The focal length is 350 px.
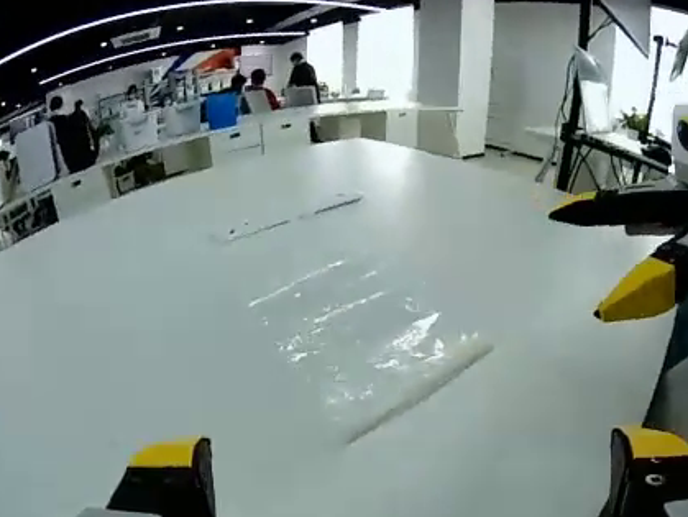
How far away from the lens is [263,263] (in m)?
0.482

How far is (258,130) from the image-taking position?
233.6 centimetres

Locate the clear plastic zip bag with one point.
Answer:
(366, 348)

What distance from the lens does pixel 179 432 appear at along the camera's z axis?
241mm

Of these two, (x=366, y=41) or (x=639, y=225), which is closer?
(x=639, y=225)

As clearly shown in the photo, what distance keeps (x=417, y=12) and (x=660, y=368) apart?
5631 millimetres

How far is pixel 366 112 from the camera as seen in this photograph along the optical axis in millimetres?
2840

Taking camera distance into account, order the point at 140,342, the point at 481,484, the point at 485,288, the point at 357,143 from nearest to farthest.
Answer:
the point at 481,484 → the point at 140,342 → the point at 485,288 → the point at 357,143

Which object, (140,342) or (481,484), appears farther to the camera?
(140,342)

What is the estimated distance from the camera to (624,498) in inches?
1.94

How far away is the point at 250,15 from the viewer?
522.0 cm

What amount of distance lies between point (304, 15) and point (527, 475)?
734.2 centimetres

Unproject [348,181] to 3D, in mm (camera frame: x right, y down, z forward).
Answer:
(8, -181, 812)

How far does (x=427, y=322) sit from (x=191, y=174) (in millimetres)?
967

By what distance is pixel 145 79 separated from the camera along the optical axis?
4.900 meters

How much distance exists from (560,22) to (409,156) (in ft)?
14.348

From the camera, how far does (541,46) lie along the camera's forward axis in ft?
11.572

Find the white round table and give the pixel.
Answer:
(71, 376)

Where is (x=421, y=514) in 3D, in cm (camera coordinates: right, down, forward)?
(4.1, 16.1, 17.4)
